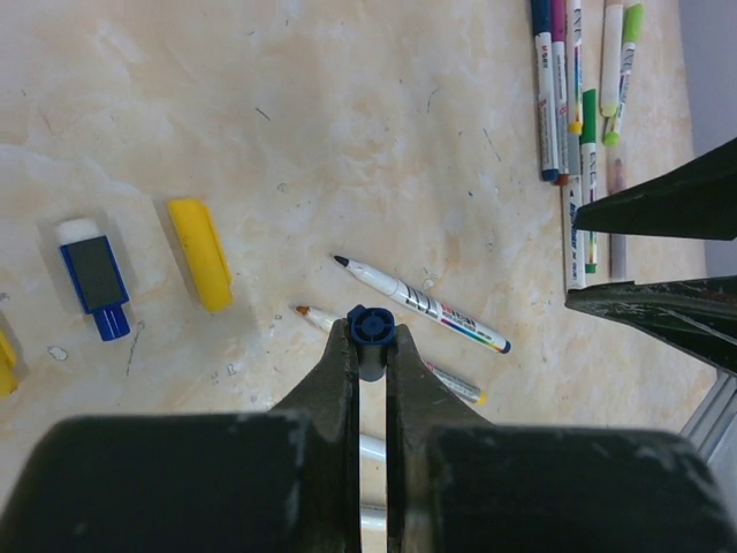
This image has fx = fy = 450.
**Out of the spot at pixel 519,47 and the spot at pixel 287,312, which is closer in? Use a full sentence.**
For the spot at pixel 519,47 versus the spot at pixel 287,312, closer to the camera is the spot at pixel 287,312.

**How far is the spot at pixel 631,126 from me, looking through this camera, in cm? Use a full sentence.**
In this image, the depth of the spot at pixel 631,126 is roughly 40.7 cm.

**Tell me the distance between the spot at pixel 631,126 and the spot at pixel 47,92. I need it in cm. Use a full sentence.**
distance from the spot at pixel 631,126 to the spot at pixel 47,92 is roughly 43.8 cm

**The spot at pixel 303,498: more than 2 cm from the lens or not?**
yep

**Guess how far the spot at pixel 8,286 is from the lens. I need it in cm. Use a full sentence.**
From where the picture was taken, the spot at pixel 8,286 is about 13.6 cm away.

